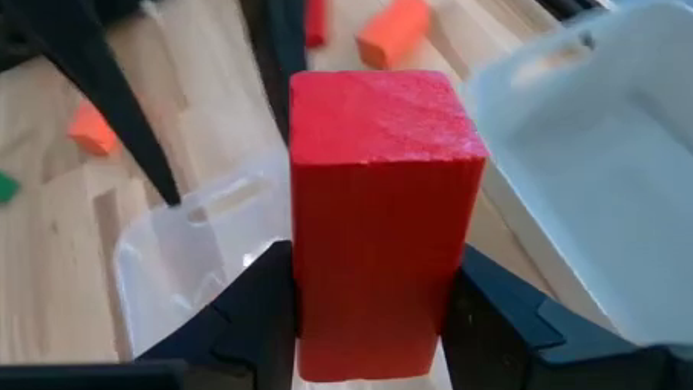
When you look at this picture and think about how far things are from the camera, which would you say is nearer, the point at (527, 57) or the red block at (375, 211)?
the red block at (375, 211)
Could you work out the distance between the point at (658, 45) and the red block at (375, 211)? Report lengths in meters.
0.315 metres
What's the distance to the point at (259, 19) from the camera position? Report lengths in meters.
0.148 metres
